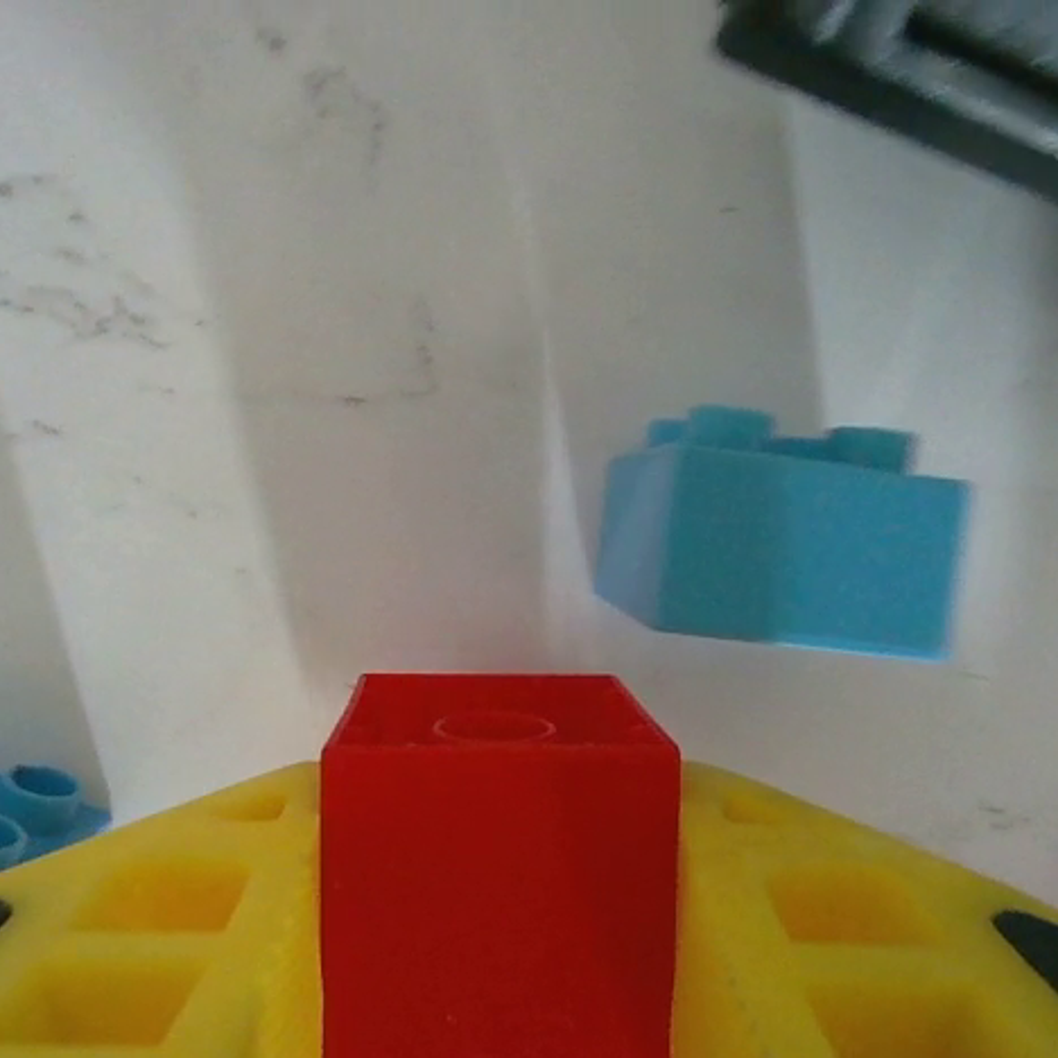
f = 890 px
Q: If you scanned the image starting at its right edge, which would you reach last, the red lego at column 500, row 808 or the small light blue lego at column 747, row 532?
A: the red lego
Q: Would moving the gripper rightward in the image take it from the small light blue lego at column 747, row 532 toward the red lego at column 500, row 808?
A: no
